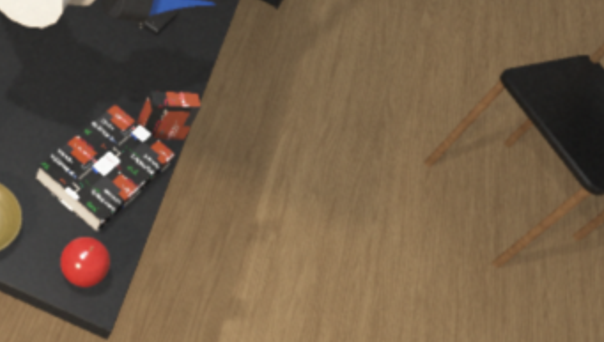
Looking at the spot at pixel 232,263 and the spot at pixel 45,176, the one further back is the spot at pixel 232,263.
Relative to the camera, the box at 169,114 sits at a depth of 1.32 m.
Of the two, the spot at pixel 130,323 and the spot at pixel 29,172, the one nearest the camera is the spot at pixel 29,172.
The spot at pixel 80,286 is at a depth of 1.14 m.
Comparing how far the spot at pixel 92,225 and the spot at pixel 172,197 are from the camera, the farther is the spot at pixel 172,197.
